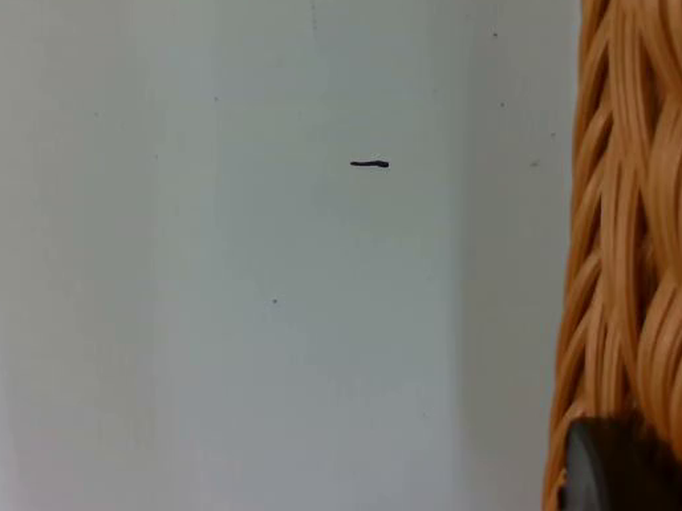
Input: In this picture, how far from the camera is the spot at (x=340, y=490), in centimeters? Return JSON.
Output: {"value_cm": 28.7}
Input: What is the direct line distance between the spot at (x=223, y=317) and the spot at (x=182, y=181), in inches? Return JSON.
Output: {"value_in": 1.8}
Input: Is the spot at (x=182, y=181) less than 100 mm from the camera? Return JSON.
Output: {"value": false}
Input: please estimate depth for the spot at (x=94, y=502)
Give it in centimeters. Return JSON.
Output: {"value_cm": 25.3}
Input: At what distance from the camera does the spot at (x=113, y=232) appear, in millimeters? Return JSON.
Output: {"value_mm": 245}
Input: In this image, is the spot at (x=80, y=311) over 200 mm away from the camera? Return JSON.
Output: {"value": true}
